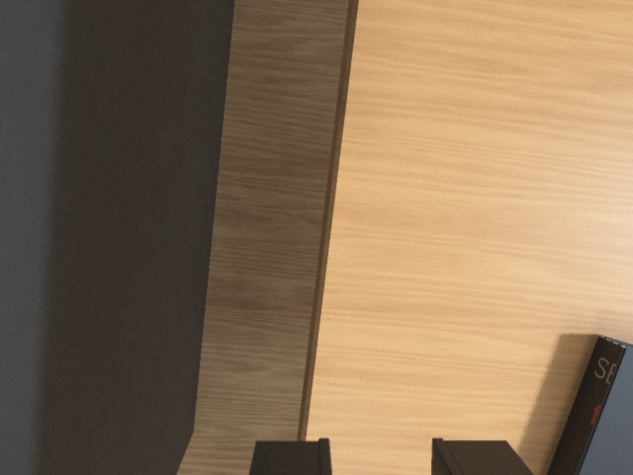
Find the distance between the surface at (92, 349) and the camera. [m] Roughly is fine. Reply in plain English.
Measured from the camera, the surface at (92, 349) is 0.45 metres away.

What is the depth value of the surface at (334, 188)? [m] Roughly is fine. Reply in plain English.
The z-distance from the camera to the surface at (334, 188) is 0.20 metres.

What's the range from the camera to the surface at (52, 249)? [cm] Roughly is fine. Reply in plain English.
The estimated depth of the surface at (52, 249) from the camera is 35 centimetres.

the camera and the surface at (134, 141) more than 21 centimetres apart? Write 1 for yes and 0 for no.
1

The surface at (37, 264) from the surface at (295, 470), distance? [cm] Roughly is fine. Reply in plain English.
The actual distance between the surface at (37, 264) and the surface at (295, 470) is close to 31 centimetres.

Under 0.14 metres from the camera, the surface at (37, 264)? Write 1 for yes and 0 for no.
0

